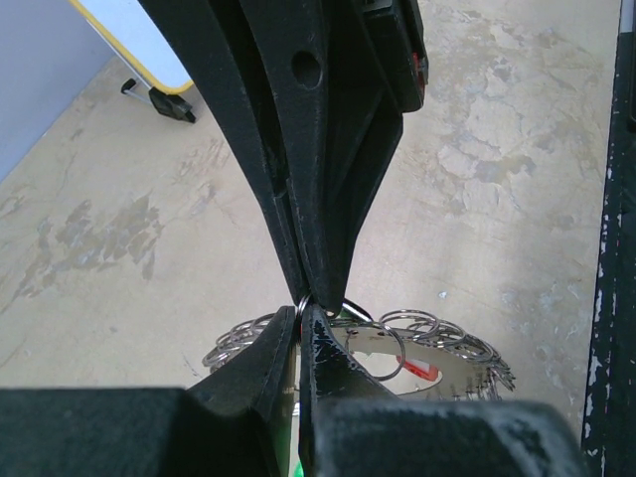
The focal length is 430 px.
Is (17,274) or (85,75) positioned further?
(85,75)

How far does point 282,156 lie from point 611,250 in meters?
0.271

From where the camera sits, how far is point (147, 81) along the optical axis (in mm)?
496

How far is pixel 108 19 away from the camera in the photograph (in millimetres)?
461

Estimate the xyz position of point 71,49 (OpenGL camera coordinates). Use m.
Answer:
(-0.389, 0.298, -0.674)

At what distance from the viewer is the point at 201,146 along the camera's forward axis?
49.6 centimetres

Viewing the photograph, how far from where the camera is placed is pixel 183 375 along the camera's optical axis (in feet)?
1.111

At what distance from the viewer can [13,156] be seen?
0.625 m

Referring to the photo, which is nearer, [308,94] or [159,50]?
[308,94]

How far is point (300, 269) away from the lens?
141mm

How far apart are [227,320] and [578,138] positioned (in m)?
0.331

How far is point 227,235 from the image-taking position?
408mm

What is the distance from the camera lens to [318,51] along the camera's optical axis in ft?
0.353

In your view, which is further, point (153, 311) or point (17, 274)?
point (17, 274)

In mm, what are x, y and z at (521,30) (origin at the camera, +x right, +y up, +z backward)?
(215, 220, -447)

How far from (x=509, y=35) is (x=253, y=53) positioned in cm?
42.7

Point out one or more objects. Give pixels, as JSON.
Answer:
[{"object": "red tag", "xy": [423, 370]}, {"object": "keyring", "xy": [479, 351]}]

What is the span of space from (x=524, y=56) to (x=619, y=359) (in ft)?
1.009
